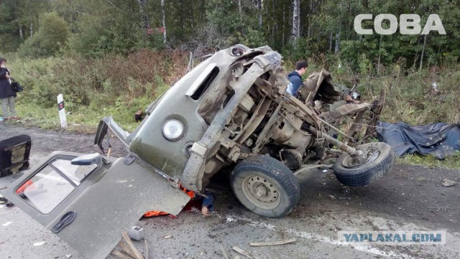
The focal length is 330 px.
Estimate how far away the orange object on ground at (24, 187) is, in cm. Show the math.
Edge pixels: (16, 193), (31, 180)
Real span ~ 20.0 cm
Apparent span = sqrt((31 - 16)**2 + (193 - 180)**2) = 20 px
Distance = focal length * real span / apparent span = 330 * 20.0 / 20 = 330.0 cm
